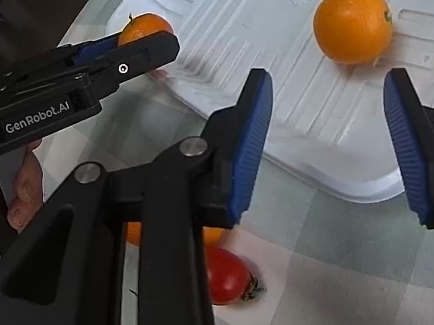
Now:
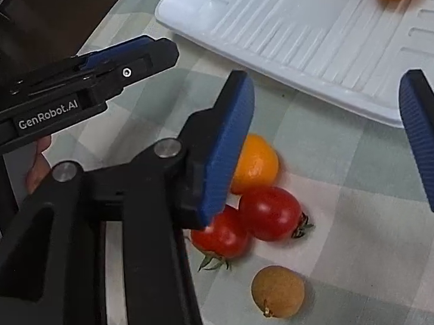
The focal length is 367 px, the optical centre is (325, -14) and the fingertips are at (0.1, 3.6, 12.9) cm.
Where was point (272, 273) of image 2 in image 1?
out of view
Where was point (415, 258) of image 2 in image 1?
out of view
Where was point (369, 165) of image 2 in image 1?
[324, 228]
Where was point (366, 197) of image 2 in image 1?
[320, 267]
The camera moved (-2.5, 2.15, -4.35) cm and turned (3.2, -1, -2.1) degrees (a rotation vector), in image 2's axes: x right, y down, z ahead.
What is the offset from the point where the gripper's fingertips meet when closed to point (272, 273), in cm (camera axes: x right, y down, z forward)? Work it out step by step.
Same point in image 1: out of view, so can't triangulate
Depth ≈ 13.0 cm
Right of the camera ≈ -2.5 cm
Down from the camera ≈ 13.3 cm
From the fingertips = (right, down, depth) - fingertips = (-2.5, 13.3, 13.0) - (0.1, 3.6, 12.9) = (-2.6, 9.7, 0.1) cm
Would the fingertips close on that exact spot? no
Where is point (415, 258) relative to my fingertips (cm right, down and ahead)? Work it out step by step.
Same point in image 1: out of view, so can't triangulate
Depth ≈ 13.0 cm
Right of the camera ≈ 4.2 cm
Down from the camera ≈ 12.4 cm
From the fingertips = (right, down, depth) - fingertips = (4.2, 12.4, 13.0) - (0.1, 3.6, 12.9) = (4.1, 8.8, 0.1) cm
Would the fingertips close on that exact spot? no
